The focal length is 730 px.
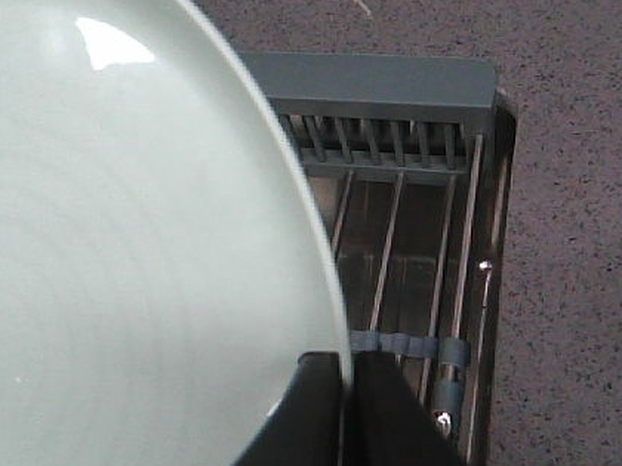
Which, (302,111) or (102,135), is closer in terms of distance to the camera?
(102,135)

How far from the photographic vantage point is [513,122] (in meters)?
0.407

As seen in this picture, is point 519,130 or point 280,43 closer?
point 519,130

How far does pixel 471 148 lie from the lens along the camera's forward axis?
0.439 metres

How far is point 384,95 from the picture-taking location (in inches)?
16.85

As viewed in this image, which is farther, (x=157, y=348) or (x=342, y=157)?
(x=342, y=157)

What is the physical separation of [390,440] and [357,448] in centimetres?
1.3

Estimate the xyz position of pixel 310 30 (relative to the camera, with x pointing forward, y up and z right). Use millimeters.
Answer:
(474, 132, 0)

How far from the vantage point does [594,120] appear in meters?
0.392

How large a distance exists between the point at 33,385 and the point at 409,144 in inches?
13.58

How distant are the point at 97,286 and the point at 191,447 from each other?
3.8 centimetres

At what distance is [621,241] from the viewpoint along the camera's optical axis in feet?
1.156

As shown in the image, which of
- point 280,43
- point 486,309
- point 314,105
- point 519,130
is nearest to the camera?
point 486,309

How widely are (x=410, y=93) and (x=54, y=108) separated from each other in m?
0.298

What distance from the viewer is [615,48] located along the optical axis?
0.414 m

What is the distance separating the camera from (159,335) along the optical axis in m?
0.150

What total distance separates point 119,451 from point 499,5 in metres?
0.386

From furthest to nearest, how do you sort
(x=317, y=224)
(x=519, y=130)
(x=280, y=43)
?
1. (x=280, y=43)
2. (x=519, y=130)
3. (x=317, y=224)

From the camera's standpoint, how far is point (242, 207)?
0.143 meters

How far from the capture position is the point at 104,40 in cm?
15.0

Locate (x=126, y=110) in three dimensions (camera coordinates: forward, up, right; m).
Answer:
(0.149, 0.025, -0.037)

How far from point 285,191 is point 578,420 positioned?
23.0cm

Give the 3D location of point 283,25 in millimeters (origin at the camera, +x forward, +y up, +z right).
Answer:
(482, 136, -18)
